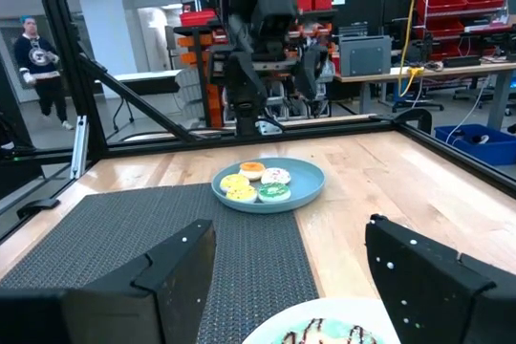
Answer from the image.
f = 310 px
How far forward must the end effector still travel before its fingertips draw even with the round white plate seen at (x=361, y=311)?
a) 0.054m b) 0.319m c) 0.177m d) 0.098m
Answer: d) 0.098m
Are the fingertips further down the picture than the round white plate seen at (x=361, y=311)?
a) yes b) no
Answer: b) no
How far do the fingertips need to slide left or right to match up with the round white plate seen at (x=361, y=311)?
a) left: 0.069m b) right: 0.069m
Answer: b) right: 0.069m
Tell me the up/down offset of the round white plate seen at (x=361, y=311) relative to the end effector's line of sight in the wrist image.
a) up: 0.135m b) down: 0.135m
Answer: b) down: 0.135m
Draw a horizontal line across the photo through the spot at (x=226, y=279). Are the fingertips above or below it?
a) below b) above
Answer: b) above
